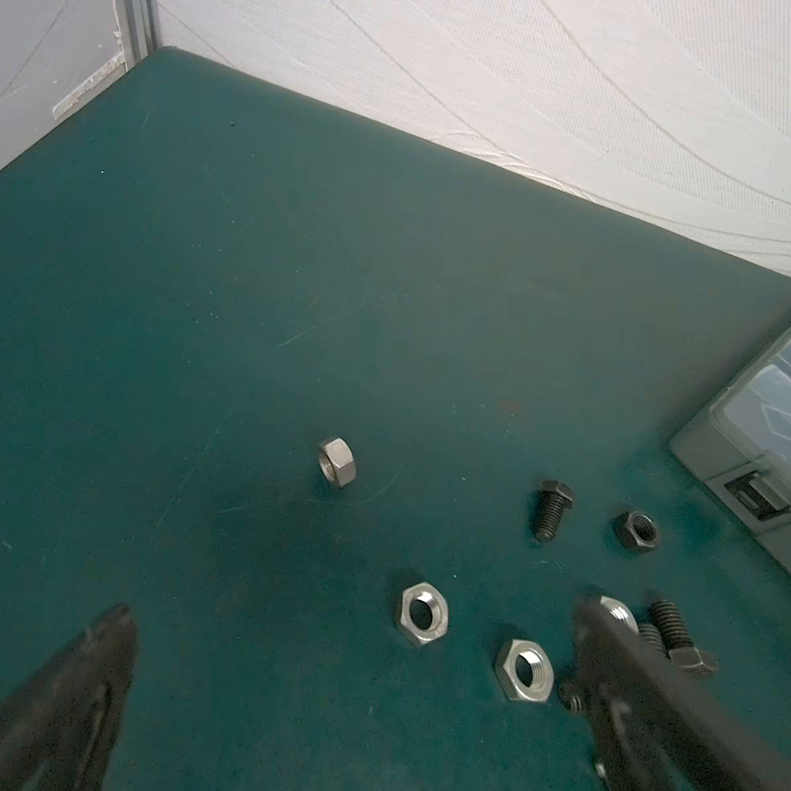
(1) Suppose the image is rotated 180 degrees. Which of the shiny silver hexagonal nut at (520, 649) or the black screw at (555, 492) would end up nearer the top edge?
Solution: the shiny silver hexagonal nut
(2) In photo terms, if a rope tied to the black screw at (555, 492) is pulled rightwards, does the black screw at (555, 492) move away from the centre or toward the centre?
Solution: away from the centre
